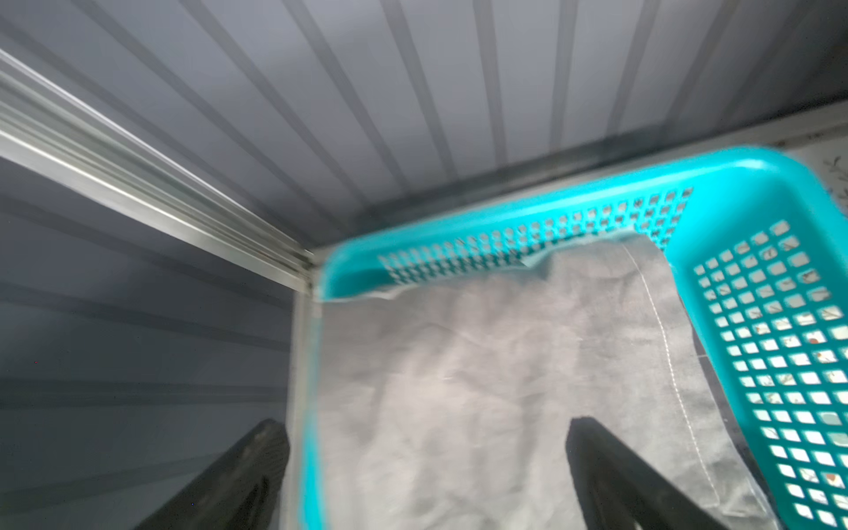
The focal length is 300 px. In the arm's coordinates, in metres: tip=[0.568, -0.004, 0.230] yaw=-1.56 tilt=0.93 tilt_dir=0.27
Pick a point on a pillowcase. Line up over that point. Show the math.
Pillowcase: at (481, 368)
Where the gripper would land: (484, 417)
Offset right in the picture ≈ 0.000 m
Offset up in the picture ≈ 0.031 m
Picture right, in the arm's axes = (cos(yaw), sin(yaw)) = (cos(-1.56), sin(-1.56)) = (0.011, -1.000)
Picture up, in the arm's axes = (-sin(yaw), cos(yaw)) = (1.000, 0.011)
Move = offset right × picture right + offset up × picture up = 0.000 × (0.011, -1.000) + 0.031 × (1.000, 0.011) = (0.031, 0.000) m
New position = tip + move = (0.568, -0.004) + (0.031, 0.000) = (0.599, -0.004) m
Distance to move = √(0.031² + 0.000²) = 0.031 m
Lined up before moving (within 0.02 m)? 0.031 ≥ 0.02, so no
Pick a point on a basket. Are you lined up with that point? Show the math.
Basket: at (734, 170)
Where the gripper would land: (484, 417)
Offset right in the picture ≈ 0.178 m
Offset up in the picture ≈ 0.138 m
Picture right, in the arm's axes = (cos(yaw), sin(yaw)) = (cos(-1.56), sin(-1.56)) = (0.011, -1.000)
Picture up, in the arm's axes = (-sin(yaw), cos(yaw)) = (1.000, 0.011)
Move = offset right × picture right + offset up × picture up = 0.178 × (0.011, -1.000) + 0.138 × (1.000, 0.011) = (0.140, -0.176) m
New position = tip + move = (0.568, -0.004) + (0.140, -0.176) = (0.708, -0.180) m
Distance to move = √(0.140² + (-0.176)²) = 0.225 m
Lined up (within 0.02 m)? 0.225 ≥ 0.02, so no
